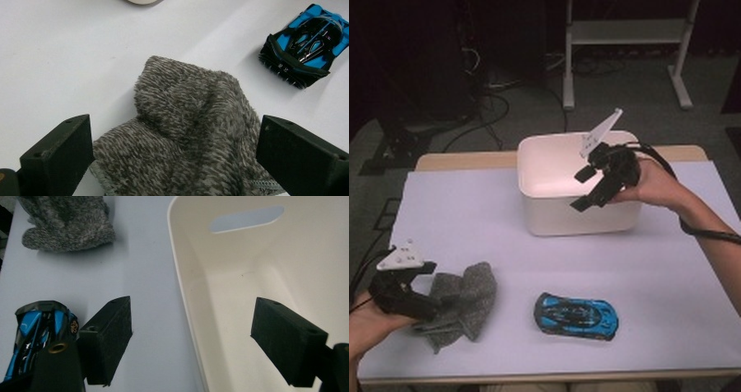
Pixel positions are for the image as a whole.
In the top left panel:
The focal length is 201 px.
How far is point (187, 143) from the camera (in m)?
0.15
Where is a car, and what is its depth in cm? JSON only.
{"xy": [306, 44], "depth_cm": 21.2}
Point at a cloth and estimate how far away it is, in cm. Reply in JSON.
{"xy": [187, 139], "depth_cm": 14.6}
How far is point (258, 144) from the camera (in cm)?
9.9
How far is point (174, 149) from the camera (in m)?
0.14
